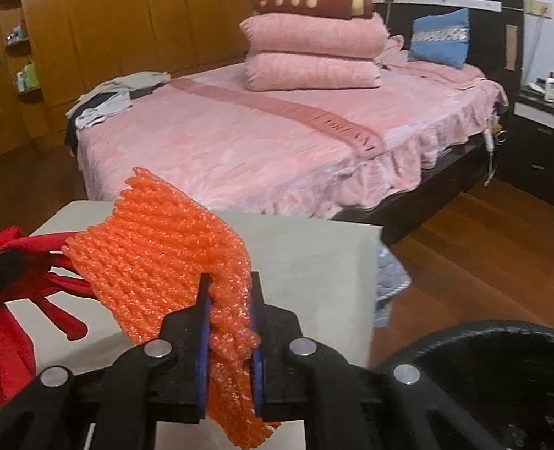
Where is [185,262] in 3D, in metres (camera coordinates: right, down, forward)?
(-0.035, 0.015, 0.128)

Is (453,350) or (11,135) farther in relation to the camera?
(11,135)

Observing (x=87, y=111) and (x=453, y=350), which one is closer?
(x=453, y=350)

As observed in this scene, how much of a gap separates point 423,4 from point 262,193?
1899 mm

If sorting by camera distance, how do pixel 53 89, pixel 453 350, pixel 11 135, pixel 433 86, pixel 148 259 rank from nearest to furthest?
pixel 148 259
pixel 453 350
pixel 433 86
pixel 53 89
pixel 11 135

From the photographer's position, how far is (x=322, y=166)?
0.84 meters

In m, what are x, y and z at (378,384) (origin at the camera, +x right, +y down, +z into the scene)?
(0.026, 0.040, 0.075)

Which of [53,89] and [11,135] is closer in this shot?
[53,89]

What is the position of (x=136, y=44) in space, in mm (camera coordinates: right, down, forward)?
(-1293, -1700, 2658)

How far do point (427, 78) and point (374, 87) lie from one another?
1.389ft

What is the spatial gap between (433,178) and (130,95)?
1549 millimetres

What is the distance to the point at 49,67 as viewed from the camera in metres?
2.26

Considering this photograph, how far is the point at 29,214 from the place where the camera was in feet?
5.45

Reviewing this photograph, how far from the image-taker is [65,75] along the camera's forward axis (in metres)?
2.39

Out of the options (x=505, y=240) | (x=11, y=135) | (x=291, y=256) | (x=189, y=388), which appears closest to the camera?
(x=189, y=388)

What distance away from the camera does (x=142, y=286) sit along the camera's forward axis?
0.13 m

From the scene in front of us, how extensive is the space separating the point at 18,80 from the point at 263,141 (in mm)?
2871

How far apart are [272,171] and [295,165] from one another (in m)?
0.07

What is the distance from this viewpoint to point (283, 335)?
9.0 centimetres

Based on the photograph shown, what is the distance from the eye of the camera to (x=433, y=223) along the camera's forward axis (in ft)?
4.25

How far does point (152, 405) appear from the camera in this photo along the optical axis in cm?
6.3

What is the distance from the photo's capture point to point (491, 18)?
4.469ft

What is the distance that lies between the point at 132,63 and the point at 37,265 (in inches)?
127.56
